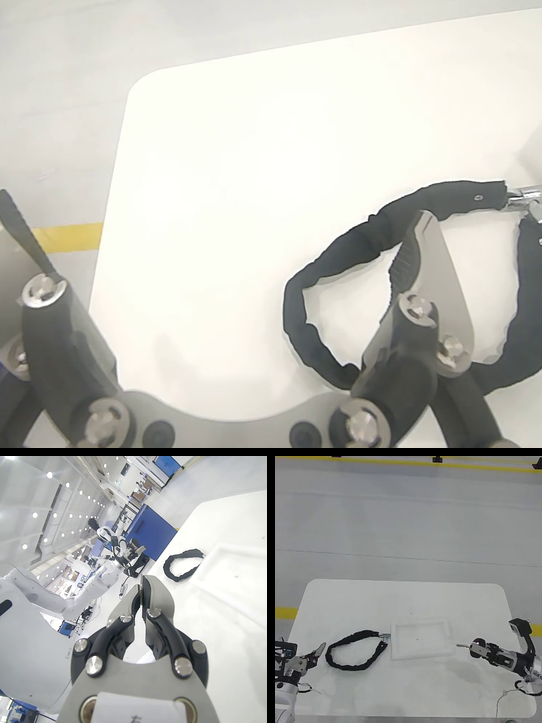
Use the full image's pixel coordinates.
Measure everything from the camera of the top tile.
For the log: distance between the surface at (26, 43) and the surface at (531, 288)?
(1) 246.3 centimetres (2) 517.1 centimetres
1
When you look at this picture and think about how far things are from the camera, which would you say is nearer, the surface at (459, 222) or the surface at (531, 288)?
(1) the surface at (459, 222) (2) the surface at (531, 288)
2
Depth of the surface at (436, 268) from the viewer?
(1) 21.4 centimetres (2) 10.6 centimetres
2
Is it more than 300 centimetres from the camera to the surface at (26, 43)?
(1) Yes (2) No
2
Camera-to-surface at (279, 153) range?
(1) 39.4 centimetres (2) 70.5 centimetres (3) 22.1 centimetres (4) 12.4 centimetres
1
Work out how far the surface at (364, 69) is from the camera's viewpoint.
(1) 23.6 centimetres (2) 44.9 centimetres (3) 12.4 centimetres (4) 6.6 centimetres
2
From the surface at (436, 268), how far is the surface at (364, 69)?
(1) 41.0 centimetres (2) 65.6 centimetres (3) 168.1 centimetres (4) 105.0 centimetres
1
